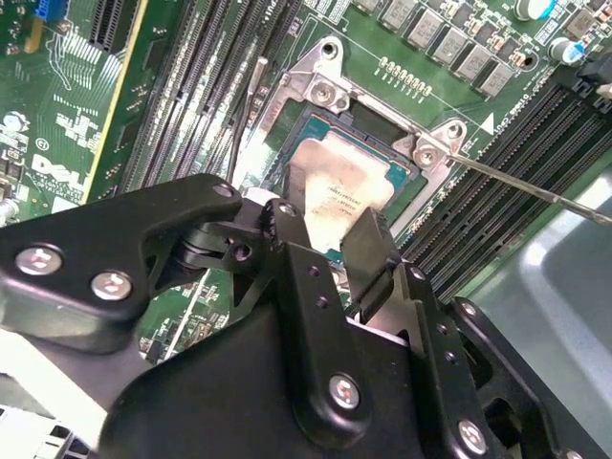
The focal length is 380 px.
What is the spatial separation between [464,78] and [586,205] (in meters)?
0.08

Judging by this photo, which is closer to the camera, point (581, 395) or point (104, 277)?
point (104, 277)

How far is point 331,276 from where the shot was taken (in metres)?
0.09

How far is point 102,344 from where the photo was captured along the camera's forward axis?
6.0cm

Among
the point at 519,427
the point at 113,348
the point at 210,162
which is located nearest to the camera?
the point at 113,348

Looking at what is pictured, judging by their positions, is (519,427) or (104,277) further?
(519,427)

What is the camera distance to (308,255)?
0.305ft

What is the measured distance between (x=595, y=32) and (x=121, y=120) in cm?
16.0

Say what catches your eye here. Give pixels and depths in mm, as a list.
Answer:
- cpu (339, 183): 150 mm

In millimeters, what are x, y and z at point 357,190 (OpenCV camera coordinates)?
(21, -15, 152)

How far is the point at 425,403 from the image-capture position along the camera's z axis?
7.3 centimetres

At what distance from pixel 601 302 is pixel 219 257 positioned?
0.445 feet

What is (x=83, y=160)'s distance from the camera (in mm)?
156

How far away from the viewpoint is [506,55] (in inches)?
5.13

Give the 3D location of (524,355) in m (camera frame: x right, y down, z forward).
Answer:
(0.088, 0.051, 0.150)

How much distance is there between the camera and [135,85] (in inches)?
4.65

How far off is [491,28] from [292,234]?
9.9 cm

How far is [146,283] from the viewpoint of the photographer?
6.7 centimetres
